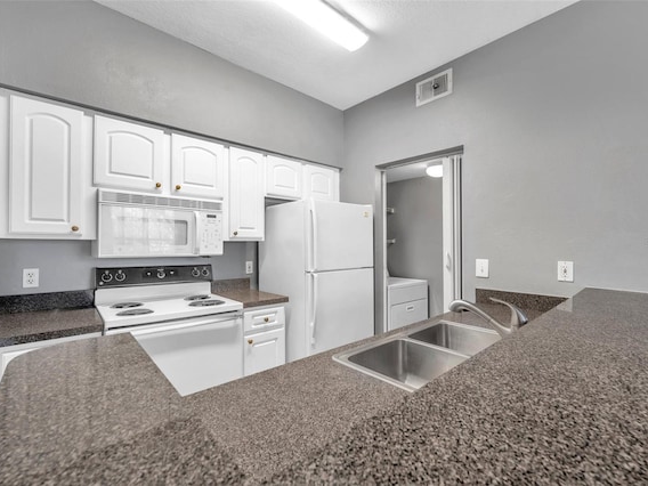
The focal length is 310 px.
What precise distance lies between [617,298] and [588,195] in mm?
654

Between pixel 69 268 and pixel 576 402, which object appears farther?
pixel 69 268

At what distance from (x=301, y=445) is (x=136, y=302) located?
1984 millimetres

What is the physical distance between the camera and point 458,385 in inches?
20.4

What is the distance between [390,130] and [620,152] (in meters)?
1.61

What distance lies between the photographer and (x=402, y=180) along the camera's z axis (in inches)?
175

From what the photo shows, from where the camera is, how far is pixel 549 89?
1.96 m

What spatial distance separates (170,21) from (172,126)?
2.16 ft

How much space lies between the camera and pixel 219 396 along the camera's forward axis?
2.65ft

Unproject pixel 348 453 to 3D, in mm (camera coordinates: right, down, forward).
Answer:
(26, 226, 333)

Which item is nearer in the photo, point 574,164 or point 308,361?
point 308,361

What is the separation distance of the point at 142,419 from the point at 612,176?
236cm

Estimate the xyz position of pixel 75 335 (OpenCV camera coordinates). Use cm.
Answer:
(-127, 47, 156)

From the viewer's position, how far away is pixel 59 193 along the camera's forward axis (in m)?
1.78

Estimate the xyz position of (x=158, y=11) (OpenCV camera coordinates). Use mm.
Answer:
(-1062, -1474, 1967)

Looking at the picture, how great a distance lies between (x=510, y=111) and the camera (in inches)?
83.4

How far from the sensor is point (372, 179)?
303 centimetres

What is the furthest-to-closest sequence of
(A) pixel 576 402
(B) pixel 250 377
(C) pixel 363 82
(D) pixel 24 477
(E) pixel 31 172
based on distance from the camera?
(C) pixel 363 82 → (E) pixel 31 172 → (B) pixel 250 377 → (A) pixel 576 402 → (D) pixel 24 477

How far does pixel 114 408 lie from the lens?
0.49 meters

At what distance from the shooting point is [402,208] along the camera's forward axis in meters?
4.46

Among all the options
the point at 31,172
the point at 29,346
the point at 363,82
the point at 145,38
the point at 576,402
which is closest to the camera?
the point at 576,402

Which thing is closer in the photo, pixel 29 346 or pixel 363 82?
pixel 29 346

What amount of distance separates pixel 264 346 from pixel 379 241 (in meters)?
1.47
